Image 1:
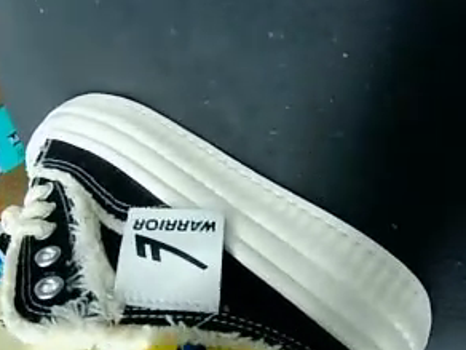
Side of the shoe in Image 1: right.
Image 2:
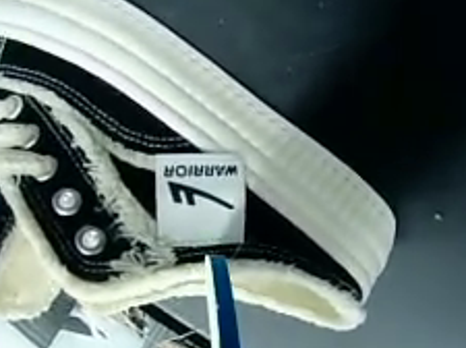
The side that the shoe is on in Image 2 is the left.
